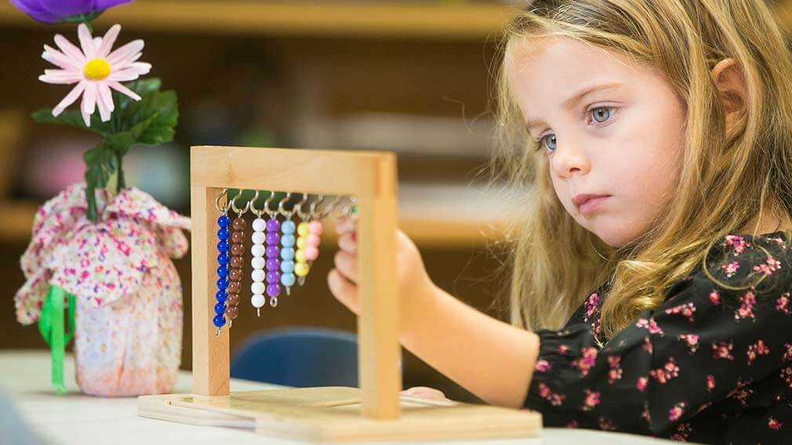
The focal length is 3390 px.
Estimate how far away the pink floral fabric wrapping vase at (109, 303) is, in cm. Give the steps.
Edges: (102, 192), (102, 396)
Real size ≈ 13.0 cm
Size in pixels = 396 - 192 = 204 px
Distance = focal length × real size / size in pixels = 3390 × 13.0 / 204 = 216.0 cm
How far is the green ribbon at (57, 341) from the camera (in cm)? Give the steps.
Edges: (67, 291), (52, 386)
Real size ≈ 6.2 cm
Size in pixels = √((67 - 52)² + (386 - 291)²) = 96 px
Distance = focal length × real size / size in pixels = 3390 × 6.2 / 96 = 218.9 cm
